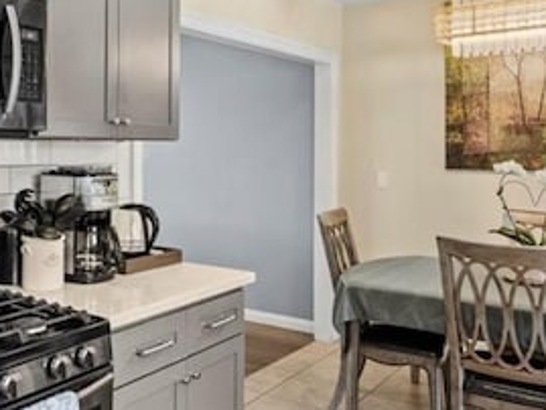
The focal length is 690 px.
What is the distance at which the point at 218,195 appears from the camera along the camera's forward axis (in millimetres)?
5897

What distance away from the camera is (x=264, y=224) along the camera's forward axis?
18.8ft

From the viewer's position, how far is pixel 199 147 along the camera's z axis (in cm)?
594

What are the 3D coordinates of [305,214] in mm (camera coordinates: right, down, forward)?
(225, 67, 5550)

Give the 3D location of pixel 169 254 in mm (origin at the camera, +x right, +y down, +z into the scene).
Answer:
(-428, 203, 2802)

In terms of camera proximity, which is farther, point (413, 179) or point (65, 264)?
point (413, 179)

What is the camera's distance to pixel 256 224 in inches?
227

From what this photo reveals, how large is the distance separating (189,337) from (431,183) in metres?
3.19

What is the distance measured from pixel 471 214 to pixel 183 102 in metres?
2.47

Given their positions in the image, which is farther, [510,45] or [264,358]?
[264,358]

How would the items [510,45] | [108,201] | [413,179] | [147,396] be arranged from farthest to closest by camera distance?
[413,179], [510,45], [108,201], [147,396]

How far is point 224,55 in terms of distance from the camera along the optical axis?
19.0ft

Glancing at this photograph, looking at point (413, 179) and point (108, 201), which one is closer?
point (108, 201)

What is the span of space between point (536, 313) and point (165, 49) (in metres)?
1.74

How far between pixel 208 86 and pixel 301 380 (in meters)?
2.66

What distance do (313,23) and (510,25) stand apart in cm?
166

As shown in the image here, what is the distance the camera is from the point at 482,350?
10.5ft

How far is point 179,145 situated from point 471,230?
248cm

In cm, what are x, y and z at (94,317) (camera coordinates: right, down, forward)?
(-50, 32, 188)

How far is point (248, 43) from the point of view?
4226 millimetres

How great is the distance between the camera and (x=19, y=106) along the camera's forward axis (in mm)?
1963

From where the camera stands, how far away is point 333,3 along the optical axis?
521cm

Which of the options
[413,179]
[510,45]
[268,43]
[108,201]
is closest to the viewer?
[108,201]
